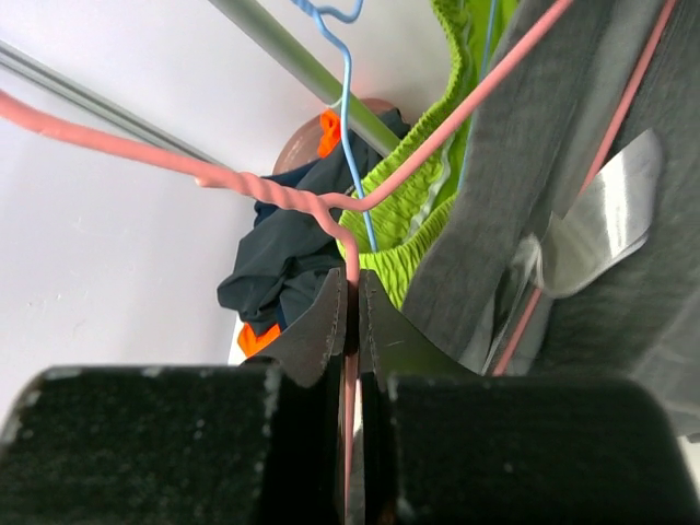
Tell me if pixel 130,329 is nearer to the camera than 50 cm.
No.
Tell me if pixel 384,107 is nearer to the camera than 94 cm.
Yes.
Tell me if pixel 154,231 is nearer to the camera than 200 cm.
Yes.
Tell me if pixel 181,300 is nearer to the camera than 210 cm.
Yes.
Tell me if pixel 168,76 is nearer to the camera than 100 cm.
Yes.
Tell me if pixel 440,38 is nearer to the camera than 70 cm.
Yes.
